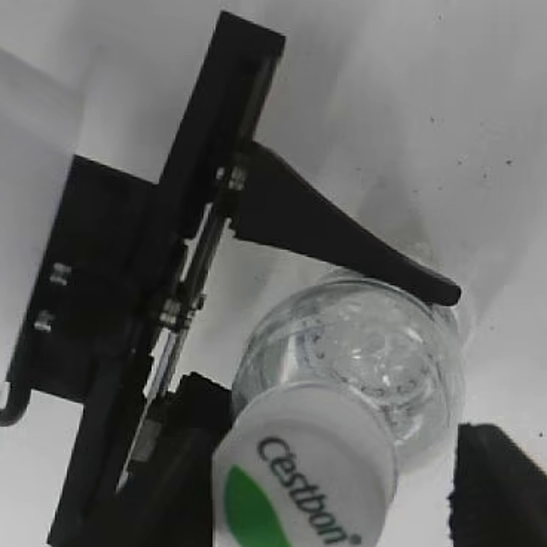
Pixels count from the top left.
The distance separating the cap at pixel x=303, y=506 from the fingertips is 1 cm.
